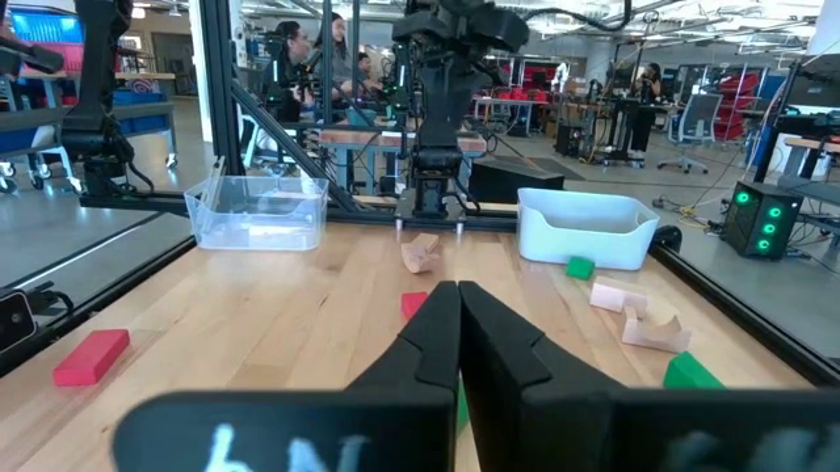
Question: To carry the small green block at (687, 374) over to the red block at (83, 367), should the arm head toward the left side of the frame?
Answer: Yes.

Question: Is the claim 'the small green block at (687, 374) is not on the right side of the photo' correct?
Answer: No.

